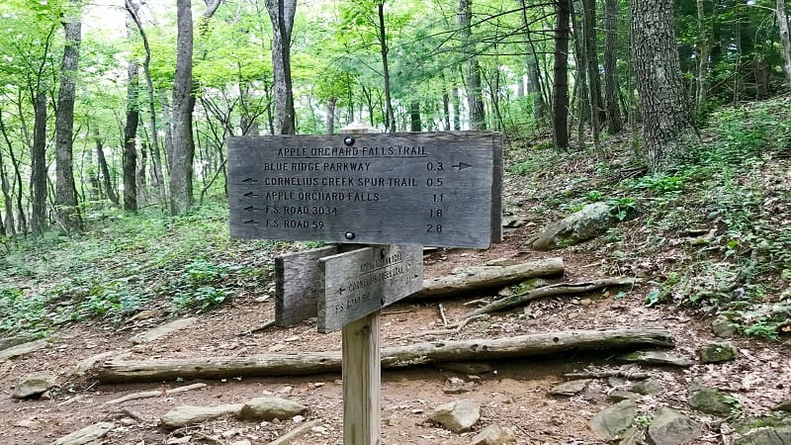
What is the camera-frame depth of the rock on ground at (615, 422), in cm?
368.6
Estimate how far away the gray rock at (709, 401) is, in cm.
360.2
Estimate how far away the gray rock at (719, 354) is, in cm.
408.6
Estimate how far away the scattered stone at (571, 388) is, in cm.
422.3
